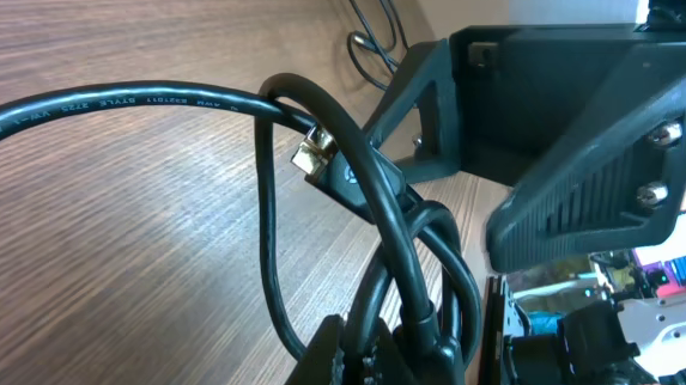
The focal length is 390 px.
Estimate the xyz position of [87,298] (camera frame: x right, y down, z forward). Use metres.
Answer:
(-0.112, 0.047, 0.172)

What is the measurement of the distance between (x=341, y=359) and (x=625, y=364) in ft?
1.391

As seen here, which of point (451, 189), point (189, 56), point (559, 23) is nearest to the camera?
point (559, 23)

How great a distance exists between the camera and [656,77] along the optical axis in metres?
0.102

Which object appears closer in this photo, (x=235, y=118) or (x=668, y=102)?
(x=668, y=102)

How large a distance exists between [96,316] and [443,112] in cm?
17.8

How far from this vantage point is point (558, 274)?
1937 millimetres

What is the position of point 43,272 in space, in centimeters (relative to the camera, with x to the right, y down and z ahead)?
(-12.4, 3.3, 16.3)

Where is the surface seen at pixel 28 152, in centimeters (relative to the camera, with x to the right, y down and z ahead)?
(-13.8, -1.8, 17.4)

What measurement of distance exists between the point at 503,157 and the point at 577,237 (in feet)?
0.212

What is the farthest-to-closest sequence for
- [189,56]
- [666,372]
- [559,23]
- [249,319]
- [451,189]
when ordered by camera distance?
[451,189] → [666,372] → [189,56] → [249,319] → [559,23]

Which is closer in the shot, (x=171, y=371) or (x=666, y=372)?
(x=171, y=371)

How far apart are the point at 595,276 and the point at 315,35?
6.585 feet

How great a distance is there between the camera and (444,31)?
0.813m

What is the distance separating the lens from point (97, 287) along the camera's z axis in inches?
6.96

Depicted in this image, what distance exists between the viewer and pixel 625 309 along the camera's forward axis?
1.266 feet

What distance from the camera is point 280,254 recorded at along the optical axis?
26.9 centimetres

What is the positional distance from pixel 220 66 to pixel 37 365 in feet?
0.687

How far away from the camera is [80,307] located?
0.555 feet

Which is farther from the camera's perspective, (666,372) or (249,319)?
(666,372)

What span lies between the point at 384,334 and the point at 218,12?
299 mm

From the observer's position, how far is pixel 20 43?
0.187 m

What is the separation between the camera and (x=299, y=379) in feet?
0.205
